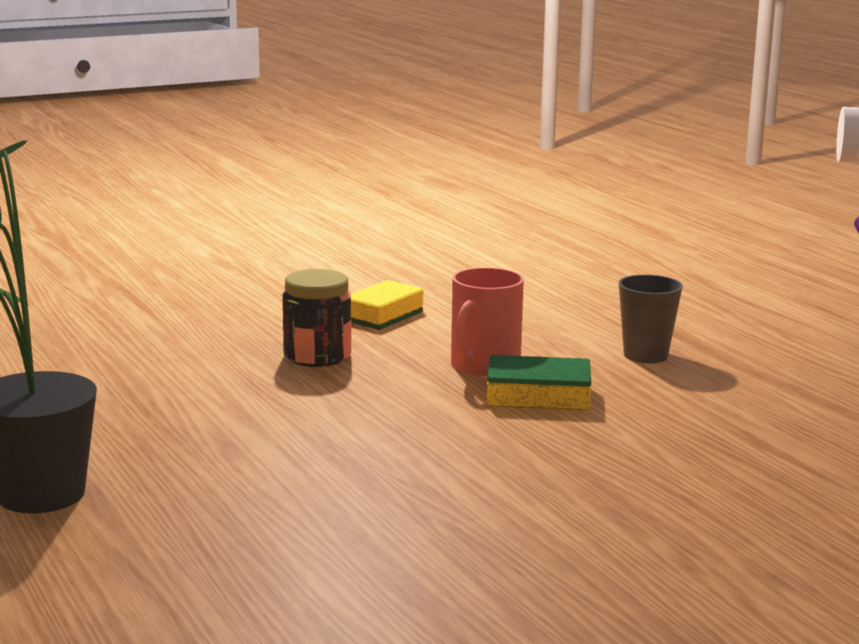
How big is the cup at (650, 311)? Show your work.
Physical span ≈ 10.6 cm
Endpoints: (650, 274), (650, 362)
Apparent span = 362 − 274 = 88 px
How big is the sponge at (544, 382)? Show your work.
Physical span ≈ 10.8 cm
Endpoints: (487, 380), (590, 384)
Apparent span = √((590 − 487)² + (384 − 380)²) = 103 px
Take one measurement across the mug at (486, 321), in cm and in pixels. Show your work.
Physical span ≈ 7.8 cm
Endpoints: (451, 320), (521, 322)
Apparent span = √((521 − 451)² + (322 − 320)²) = 70 px
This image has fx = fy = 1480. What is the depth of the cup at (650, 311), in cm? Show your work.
Depth = focal length × physical span / apparent span = 1480 × 10.6 / 88 = 178.3 cm
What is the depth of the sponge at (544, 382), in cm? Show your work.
Depth = focal length × physical span / apparent span = 1480 × 10.8 / 103 = 155.2 cm
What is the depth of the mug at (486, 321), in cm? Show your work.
Depth = focal length × physical span / apparent span = 1480 × 7.8 / 70 = 164.9 cm
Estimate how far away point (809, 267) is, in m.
2.06
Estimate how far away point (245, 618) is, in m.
1.15
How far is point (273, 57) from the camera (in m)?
3.73
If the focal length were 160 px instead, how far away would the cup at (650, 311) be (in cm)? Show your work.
Depth = focal length × physical span / apparent span = 160 × 10.6 / 88 = 19.3 cm
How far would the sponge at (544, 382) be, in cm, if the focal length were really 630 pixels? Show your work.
Depth = focal length × physical span / apparent span = 630 × 10.8 / 103 = 66.1 cm
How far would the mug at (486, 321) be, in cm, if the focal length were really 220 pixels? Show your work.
Depth = focal length × physical span / apparent span = 220 × 7.8 / 70 = 24.5 cm
